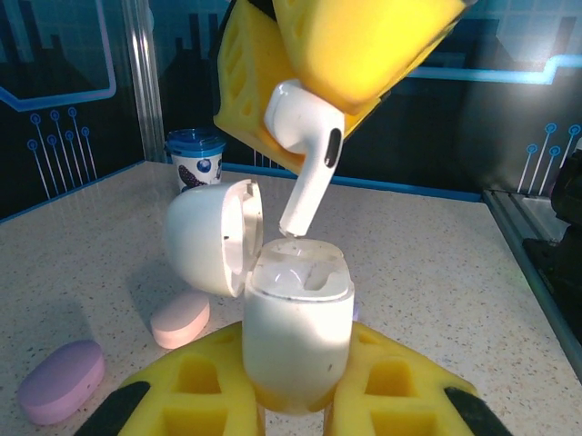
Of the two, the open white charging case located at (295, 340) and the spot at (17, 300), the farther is the spot at (17, 300).
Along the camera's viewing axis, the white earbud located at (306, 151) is 7 cm out.
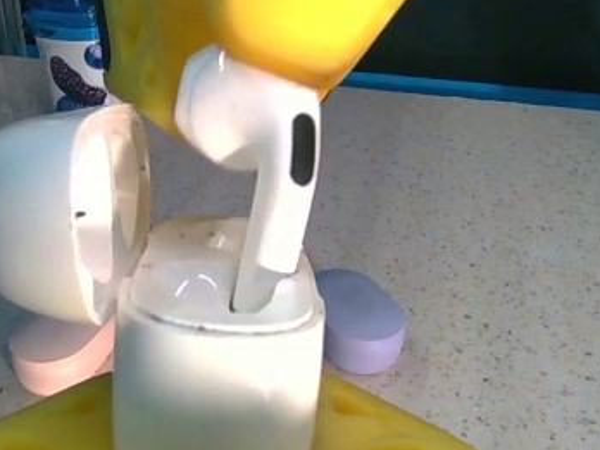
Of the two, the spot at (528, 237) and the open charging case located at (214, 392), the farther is the spot at (528, 237).
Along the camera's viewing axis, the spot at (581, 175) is 52 cm out.
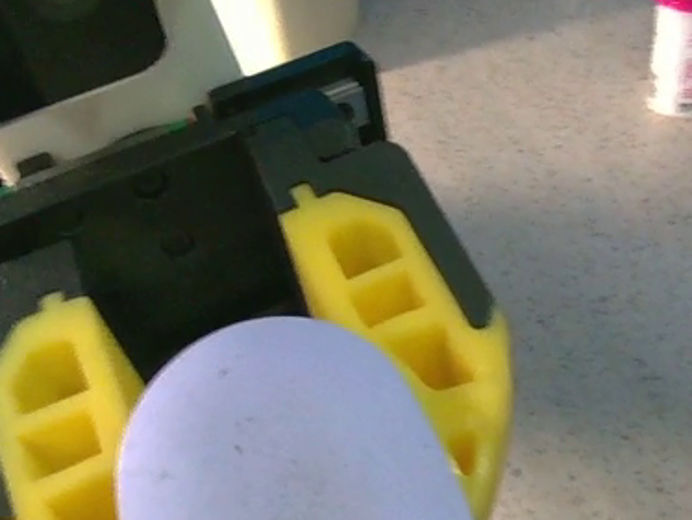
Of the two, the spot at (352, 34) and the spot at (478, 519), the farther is the spot at (352, 34).
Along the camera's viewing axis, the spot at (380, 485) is 9 cm out.
